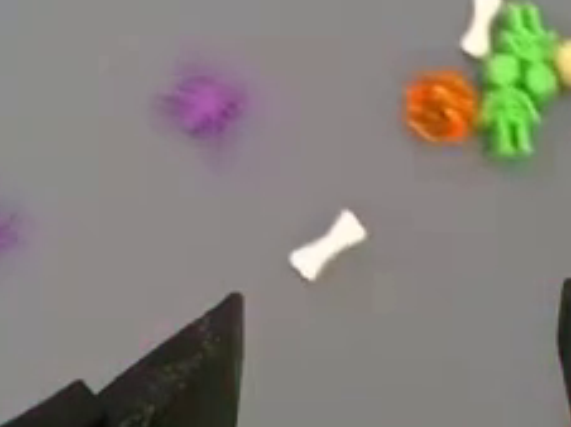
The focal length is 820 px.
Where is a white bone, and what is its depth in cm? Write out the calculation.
Position in the image: (309, 258)
Edge pixels: (300, 269), (358, 221)
Span in the image = √((358 − 300)² + (269 − 221)²) = 75 px
Physical span ≈ 2.4 cm
Depth = focal length × physical span ÷ span in the image = 820 × 2.4 ÷ 75 = 26.2 cm
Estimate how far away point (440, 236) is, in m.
0.26
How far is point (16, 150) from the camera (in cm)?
24.5
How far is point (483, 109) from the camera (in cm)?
27.1
